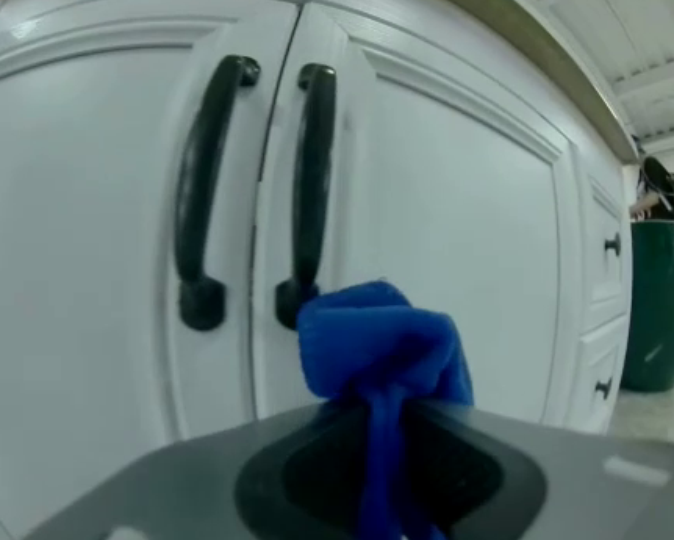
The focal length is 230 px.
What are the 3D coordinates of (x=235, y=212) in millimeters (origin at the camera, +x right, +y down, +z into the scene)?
(-42, -24, 94)

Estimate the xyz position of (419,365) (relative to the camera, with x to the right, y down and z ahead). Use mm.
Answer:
(34, 41, 91)

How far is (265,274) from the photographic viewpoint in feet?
0.313

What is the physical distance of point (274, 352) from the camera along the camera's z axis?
9.5 cm

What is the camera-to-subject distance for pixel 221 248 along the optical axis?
0.092 m

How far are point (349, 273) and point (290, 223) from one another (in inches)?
1.31

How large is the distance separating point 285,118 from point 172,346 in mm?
109

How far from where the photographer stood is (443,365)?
0.297 ft

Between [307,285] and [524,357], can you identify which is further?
[524,357]

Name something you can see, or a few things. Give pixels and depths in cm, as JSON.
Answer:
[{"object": "handles", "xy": [313, 185], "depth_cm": 7.8}, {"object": "blue cloth", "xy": [382, 342], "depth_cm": 9.1}]

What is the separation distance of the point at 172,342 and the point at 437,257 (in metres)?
0.133

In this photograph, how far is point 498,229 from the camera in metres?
0.137

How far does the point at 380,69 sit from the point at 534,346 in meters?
0.232

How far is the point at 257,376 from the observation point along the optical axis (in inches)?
3.68

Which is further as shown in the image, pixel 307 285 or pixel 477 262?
pixel 477 262

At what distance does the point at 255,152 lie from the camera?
0.096 metres

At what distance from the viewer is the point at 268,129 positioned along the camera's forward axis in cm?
9.7

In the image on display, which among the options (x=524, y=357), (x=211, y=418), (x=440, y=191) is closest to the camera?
(x=211, y=418)
